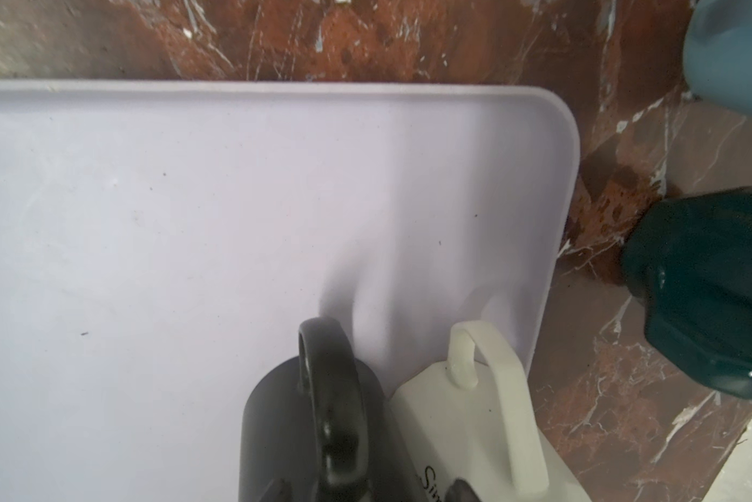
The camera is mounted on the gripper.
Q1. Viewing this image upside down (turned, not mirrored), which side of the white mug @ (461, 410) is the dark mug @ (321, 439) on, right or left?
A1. right

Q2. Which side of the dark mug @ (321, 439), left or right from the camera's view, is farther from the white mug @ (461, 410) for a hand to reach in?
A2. left

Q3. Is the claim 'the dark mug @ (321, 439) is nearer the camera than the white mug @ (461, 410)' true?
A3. yes

